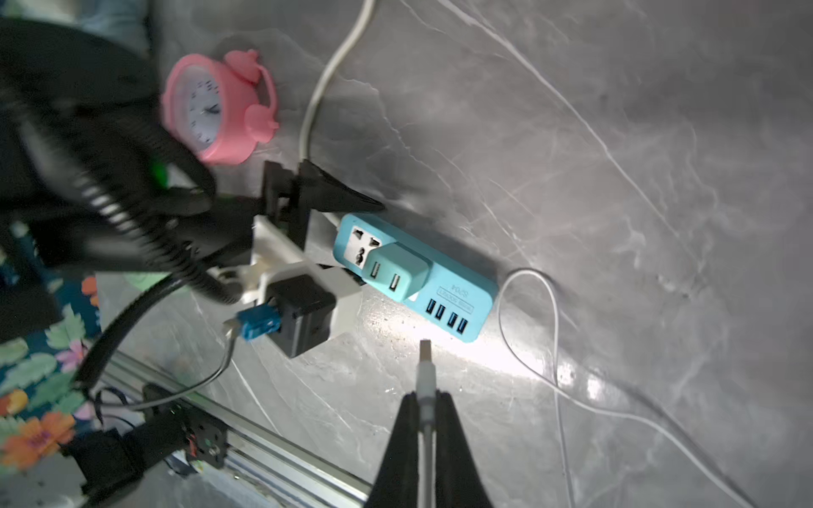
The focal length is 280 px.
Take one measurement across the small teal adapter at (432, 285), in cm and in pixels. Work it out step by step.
Actual size ≈ 15.6 cm
Edge pixels: (338, 232), (487, 316)
Apparent size = √((487 - 338)² + (316 - 232)²) = 171 px
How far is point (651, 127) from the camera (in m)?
0.208
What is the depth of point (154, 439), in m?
0.418
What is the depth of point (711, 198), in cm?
20.0
